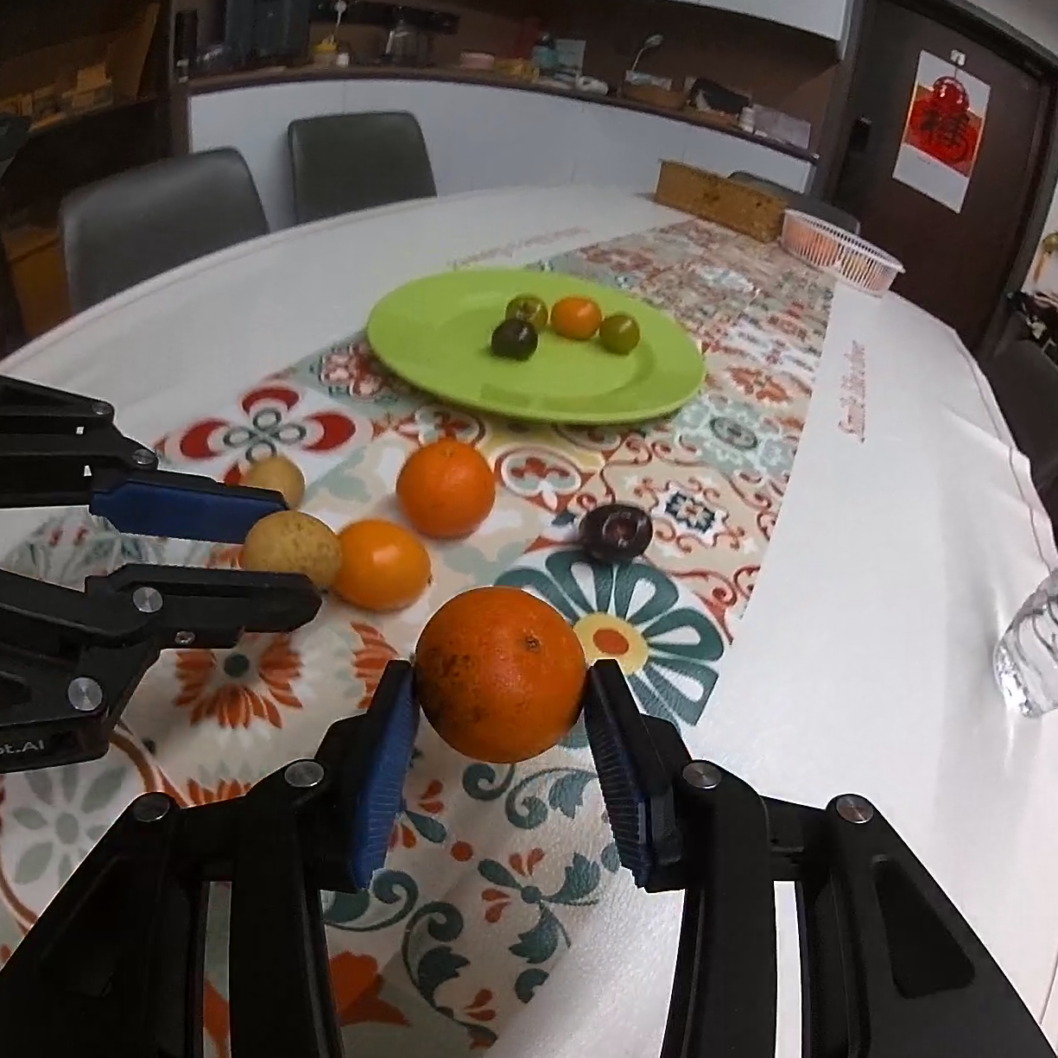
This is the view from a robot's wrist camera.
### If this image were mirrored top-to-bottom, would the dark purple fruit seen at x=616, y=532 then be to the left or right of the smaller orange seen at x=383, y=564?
right

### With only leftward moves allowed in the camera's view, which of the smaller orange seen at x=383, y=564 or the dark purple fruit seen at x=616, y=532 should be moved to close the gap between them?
the dark purple fruit

